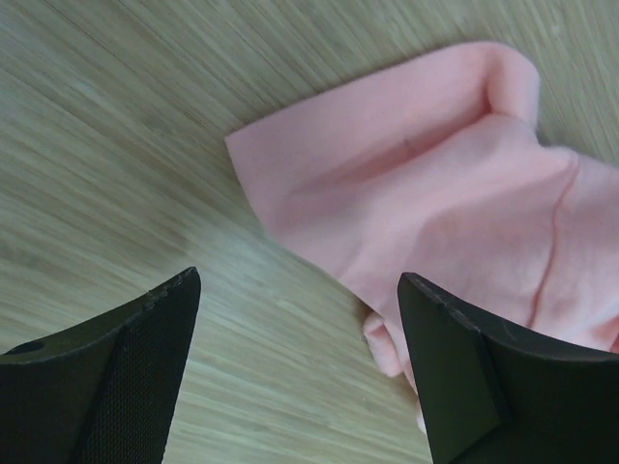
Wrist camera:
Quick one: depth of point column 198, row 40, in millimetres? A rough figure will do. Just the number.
129
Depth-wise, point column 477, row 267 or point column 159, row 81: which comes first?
point column 159, row 81
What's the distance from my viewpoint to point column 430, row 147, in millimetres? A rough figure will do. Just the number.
178
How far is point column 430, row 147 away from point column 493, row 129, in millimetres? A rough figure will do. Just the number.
28
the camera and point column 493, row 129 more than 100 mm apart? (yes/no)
yes
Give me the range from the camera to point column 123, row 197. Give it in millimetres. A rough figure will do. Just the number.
140
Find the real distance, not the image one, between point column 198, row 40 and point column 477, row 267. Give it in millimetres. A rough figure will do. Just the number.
151
